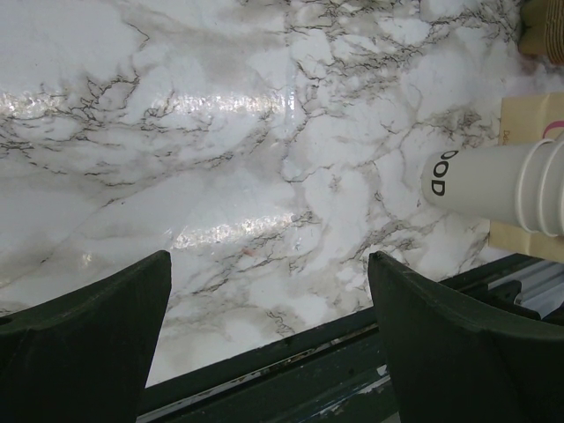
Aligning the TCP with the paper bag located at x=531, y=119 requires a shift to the right.
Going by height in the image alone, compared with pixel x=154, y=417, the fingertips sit higher.
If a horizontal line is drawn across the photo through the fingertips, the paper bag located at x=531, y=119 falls above it.
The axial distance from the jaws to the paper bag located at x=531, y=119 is 28.5cm.
